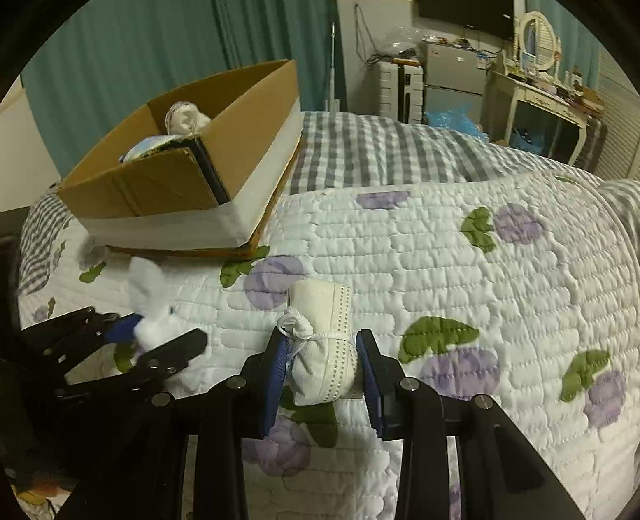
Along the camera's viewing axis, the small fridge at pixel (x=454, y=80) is 1046 millimetres out.
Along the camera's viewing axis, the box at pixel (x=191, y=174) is 122 millimetres out.
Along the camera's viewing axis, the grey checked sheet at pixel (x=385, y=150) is 256 millimetres out.
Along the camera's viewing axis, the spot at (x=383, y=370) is 83 millimetres out.
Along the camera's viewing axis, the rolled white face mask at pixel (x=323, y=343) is 104 millimetres out.
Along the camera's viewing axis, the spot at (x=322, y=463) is 105 millimetres out.
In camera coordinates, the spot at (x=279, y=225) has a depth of 209 millimetres.
